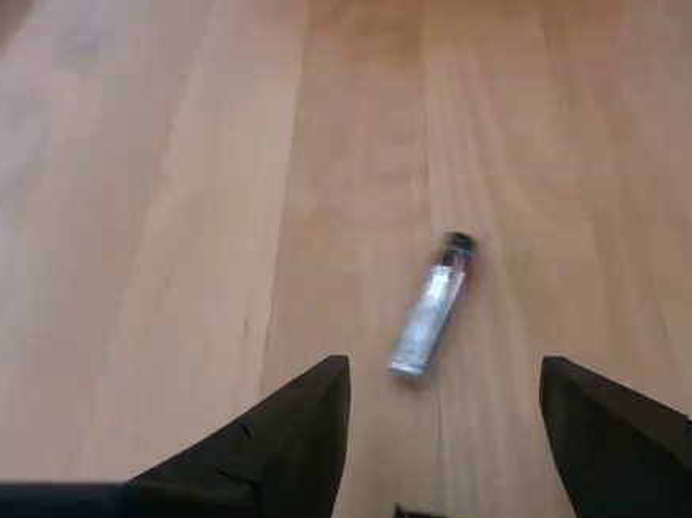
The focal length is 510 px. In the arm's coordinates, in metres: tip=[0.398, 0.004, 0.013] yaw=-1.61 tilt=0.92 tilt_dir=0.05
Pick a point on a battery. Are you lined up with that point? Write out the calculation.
Battery: at (453, 266)
Where the gripper would land if lowered vertically: (460, 412)
Error right in the picture ≈ 0.000 m
Error up in the picture ≈ 0.042 m
Picture right, in the arm's axes = (cos(yaw), sin(yaw)) = (cos(-1.61), sin(-1.61)) = (-0.039, -0.999)
Picture up, in the arm's axes = (-sin(yaw), cos(yaw)) = (0.999, -0.039)
Move = error right · picture right + error up · picture up = 0.000 · (-0.039, -0.999) + 0.042 · (0.999, -0.039) = (0.042, -0.002) m
Target = tip + move = (0.398, 0.004) + (0.042, -0.002) = (0.440, 0.002) m
Distance to move = √(0.042² + (-0.002)²) = 0.042 m
Lined up (within 0.02 m)? 0.042 ≥ 0.02, so no
